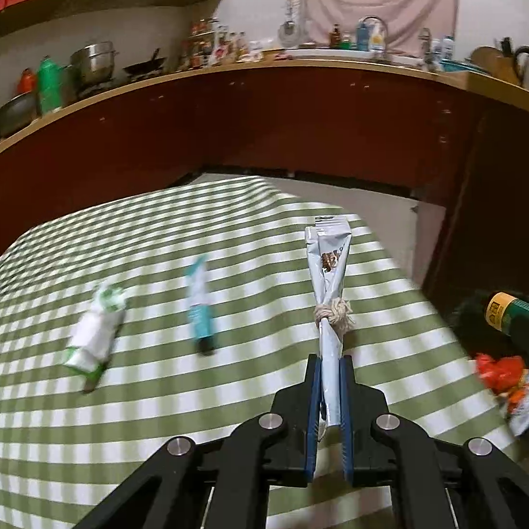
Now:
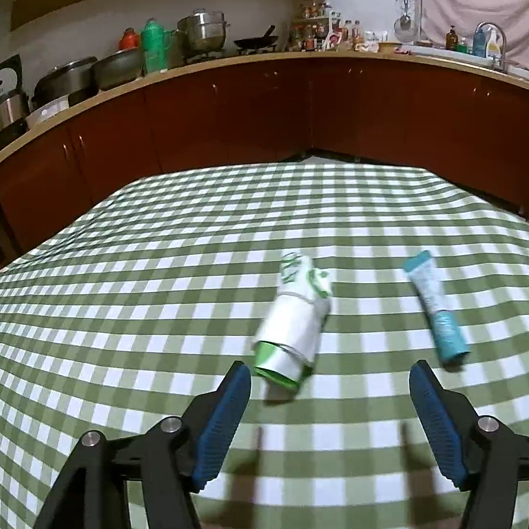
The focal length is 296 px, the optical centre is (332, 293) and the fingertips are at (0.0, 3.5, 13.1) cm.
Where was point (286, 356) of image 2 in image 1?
[82, 356]
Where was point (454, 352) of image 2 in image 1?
[195, 339]
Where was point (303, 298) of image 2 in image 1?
[95, 313]
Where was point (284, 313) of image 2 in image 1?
[82, 326]
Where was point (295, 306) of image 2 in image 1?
[89, 320]
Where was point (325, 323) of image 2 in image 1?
[120, 329]
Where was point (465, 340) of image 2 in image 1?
[215, 329]
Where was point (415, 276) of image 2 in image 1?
[191, 280]
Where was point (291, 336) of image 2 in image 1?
[84, 341]
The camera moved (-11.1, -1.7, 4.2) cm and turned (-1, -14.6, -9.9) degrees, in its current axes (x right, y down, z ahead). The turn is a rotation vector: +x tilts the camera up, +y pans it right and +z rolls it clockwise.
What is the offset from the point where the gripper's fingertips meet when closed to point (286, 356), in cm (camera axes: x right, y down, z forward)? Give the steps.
Match in image 1: (82, 356)
Lens distortion: too large to triangulate
Estimated depth ~ 14.1 cm
Right of the camera = (x - centre x) * depth / focal length = (286 - 332) * 14.1 / 296 = -2.2 cm
Down from the camera = (y - centre y) * depth / focal length = (356 - 293) * 14.1 / 296 = 3.0 cm
From the fingertips = (right, down, depth) - fingertips = (-2.2, 3.0, 14.1) - (0.0, 3.5, 13.1) = (-2.2, -0.5, 1.0) cm
Between the fingers? maybe
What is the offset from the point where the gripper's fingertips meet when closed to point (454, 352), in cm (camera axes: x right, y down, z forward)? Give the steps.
Match in image 1: (195, 339)
Lens distortion: too large to triangulate
Estimated depth ~ 14.8 cm
Right of the camera ~ 6.6 cm
Down from the camera ~ 3.2 cm
From the fingertips = (right, down, depth) - fingertips = (6.6, 3.2, 14.8) - (0.0, 3.5, 13.1) = (6.6, -0.3, 1.7) cm
Between the fingers? no
